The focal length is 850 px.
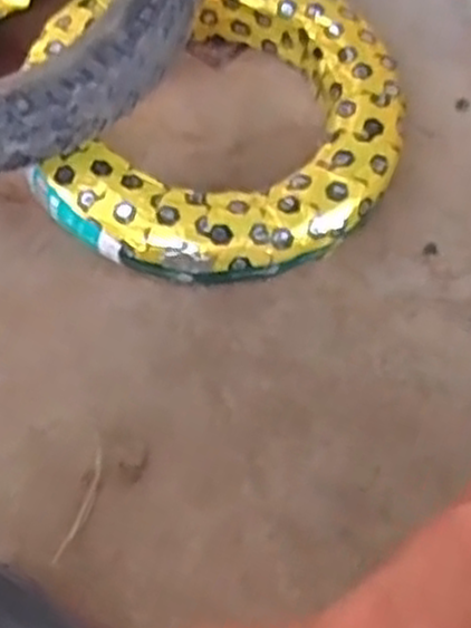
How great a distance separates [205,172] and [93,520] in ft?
1.235

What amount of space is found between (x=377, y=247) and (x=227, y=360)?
19.5 centimetres

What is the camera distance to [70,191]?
2.491 feet

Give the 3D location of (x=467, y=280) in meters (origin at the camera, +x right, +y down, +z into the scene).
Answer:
(0.217, -0.032, 0.808)

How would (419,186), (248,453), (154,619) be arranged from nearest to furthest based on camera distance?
(154,619) → (248,453) → (419,186)

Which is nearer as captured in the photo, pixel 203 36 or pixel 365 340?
pixel 365 340

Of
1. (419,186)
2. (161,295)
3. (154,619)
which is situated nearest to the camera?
(154,619)

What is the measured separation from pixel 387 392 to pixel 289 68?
388mm

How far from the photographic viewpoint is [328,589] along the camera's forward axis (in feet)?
2.131

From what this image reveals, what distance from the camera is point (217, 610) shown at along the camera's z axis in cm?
64.0

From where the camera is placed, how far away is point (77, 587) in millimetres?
645

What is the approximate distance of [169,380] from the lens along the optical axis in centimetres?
73.6

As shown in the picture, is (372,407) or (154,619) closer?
(154,619)

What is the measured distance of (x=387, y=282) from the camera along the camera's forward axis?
805 millimetres

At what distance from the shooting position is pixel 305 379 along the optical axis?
74.8 cm

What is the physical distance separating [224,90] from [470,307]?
34.2 cm

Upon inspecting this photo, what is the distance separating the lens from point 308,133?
0.893m

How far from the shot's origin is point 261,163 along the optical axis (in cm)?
86.9

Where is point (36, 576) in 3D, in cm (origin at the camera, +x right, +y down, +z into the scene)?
(-15.1, 19.9, 65.0)

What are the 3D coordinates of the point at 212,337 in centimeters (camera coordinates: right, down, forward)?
(-2.1, 2.1, 76.5)

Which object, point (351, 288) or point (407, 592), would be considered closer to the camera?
point (407, 592)

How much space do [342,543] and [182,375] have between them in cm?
19.1

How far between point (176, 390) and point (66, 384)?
9.3cm
